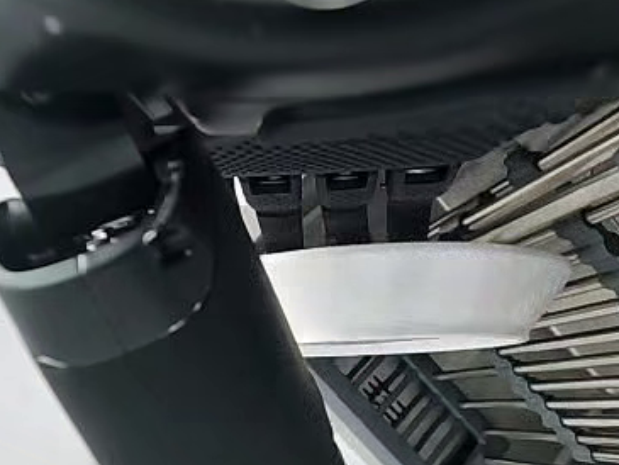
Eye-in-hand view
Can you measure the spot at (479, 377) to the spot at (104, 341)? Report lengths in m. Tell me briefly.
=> Taking depth into account, the spot at (479, 377) and the spot at (104, 341) are 0.351 meters apart.
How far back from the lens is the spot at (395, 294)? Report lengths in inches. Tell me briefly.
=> From the lens, the spot at (395, 294) is about 7.1 inches away.
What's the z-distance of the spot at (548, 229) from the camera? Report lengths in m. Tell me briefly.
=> In camera coordinates, the spot at (548, 229) has a depth of 0.229 meters.
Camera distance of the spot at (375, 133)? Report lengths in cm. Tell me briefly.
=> In this image, the depth of the spot at (375, 133) is roughly 7.0 centimeters.
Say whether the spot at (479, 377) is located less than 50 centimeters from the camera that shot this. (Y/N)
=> Y.
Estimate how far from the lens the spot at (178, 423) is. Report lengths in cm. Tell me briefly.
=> The depth of the spot at (178, 423) is 5.9 centimeters.
